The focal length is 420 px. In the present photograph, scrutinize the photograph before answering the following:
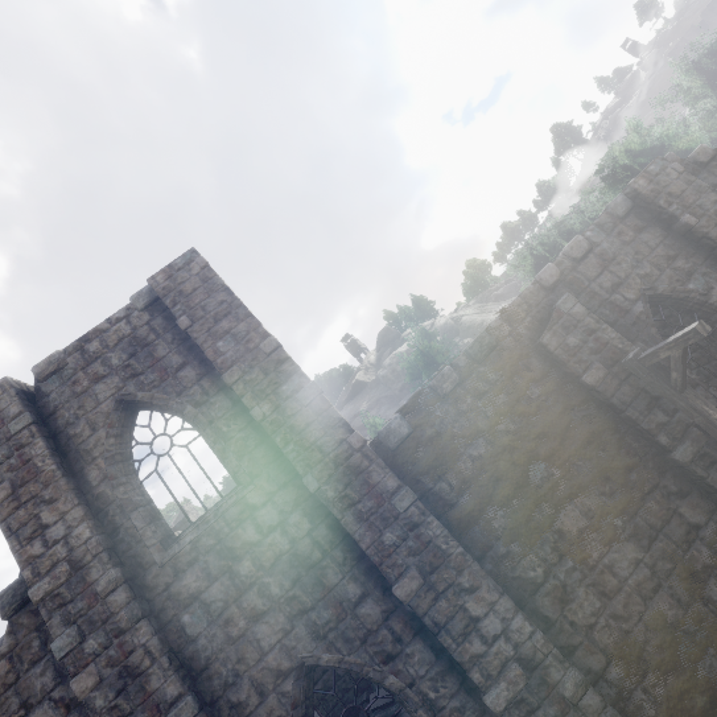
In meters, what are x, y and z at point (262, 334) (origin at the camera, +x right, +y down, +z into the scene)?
(-2.05, -0.51, 8.85)

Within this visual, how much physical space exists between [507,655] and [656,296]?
7.84 meters

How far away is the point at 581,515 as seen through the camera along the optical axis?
26.2ft

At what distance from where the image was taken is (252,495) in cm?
809

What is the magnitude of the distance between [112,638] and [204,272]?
6927 mm

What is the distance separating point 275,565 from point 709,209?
12.0 meters

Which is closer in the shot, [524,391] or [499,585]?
[499,585]

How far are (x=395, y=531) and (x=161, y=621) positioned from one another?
429cm

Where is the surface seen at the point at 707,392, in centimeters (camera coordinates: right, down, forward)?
(696, 67, 867)

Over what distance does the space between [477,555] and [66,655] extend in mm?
7008

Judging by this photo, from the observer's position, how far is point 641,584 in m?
7.61

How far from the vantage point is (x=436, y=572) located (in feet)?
24.2

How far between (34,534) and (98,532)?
1.10 metres

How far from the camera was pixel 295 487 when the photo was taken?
26.7ft

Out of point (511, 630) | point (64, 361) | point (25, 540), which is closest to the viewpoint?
point (511, 630)

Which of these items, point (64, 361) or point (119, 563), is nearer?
point (119, 563)

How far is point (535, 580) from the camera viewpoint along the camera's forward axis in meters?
7.64

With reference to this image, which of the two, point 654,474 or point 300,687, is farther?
point 654,474

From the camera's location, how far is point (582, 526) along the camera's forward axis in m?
7.92

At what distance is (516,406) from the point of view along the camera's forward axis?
28.2 feet

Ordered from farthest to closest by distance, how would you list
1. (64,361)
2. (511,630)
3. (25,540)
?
(64,361)
(25,540)
(511,630)

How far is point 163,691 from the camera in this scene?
681 cm

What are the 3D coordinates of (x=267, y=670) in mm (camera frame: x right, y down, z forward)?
(-1510, 5099, 7160)
